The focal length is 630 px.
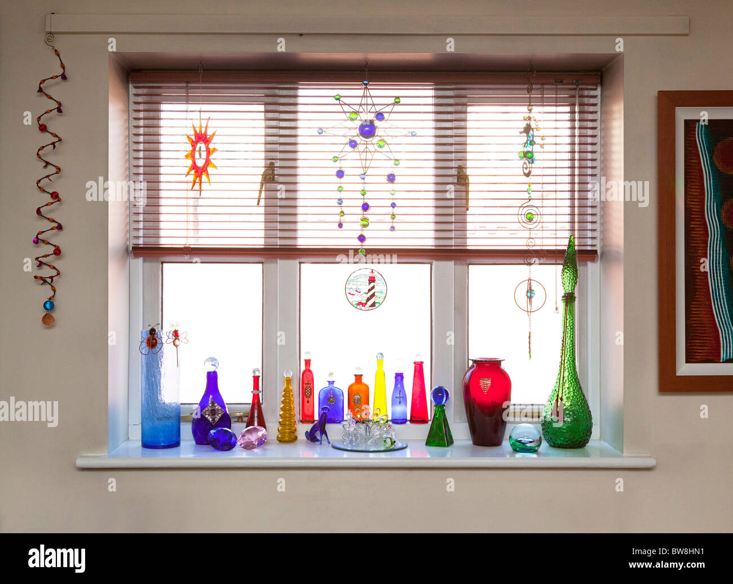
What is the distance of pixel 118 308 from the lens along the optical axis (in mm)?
1939

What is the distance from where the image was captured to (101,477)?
1.81m

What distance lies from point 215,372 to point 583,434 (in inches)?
45.6

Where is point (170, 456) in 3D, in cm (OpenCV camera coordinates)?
(-57, 48, 181)

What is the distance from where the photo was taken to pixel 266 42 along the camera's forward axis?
1875mm

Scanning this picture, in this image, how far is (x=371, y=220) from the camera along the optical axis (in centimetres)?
204

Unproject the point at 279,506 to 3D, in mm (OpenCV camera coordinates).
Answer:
(-252, 619, 1807)

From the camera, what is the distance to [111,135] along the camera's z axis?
74.0 inches

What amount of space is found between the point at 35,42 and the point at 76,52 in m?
0.12

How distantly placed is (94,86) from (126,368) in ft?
2.86

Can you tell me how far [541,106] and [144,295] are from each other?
1457 millimetres

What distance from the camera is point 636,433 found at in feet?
6.03

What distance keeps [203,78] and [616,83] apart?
4.28ft

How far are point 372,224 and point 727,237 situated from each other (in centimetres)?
107

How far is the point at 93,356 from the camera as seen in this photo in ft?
6.05

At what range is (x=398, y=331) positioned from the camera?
210cm

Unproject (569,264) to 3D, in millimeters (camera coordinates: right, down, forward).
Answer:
(629, -84, 1941)

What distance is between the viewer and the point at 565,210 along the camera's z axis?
6.77 ft
